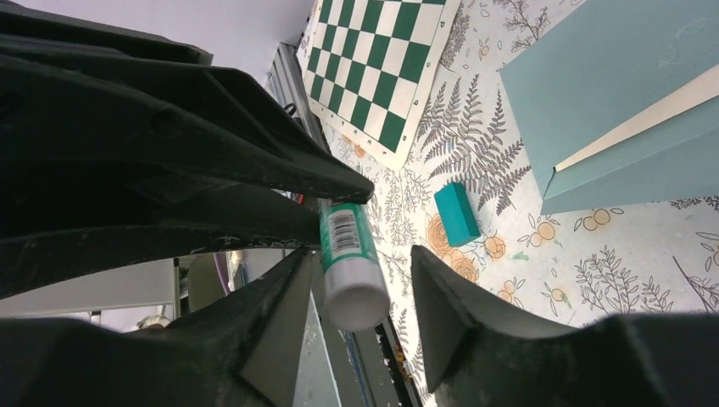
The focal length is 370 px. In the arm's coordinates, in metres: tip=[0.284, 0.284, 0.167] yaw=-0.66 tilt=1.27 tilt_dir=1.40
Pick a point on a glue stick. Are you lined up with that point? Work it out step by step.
Glue stick: at (355, 287)
Spot straight below the gripper: (361, 252)
Error right in the picture ~ 0.036 m
Error up in the picture ~ -0.010 m
Picture right, in the arm's axes = (cos(yaw), sin(yaw)) = (cos(-0.66), sin(-0.66)) = (0.790, -0.613)
Picture up, in the arm's axes = (-sin(yaw), cos(yaw)) = (0.613, 0.790)
Move = error right * picture right + error up * picture up = 0.036 * (0.790, -0.613) + (-0.010) * (0.613, 0.790) = (0.022, -0.030) m
Goal = tip + move = (0.284, 0.284) + (0.022, -0.030) = (0.306, 0.254) m
Length of the move = sqrt(0.022**2 + (-0.030)**2) = 0.037 m
Lined up (within 0.02 m)? 0.037 >= 0.02, so no
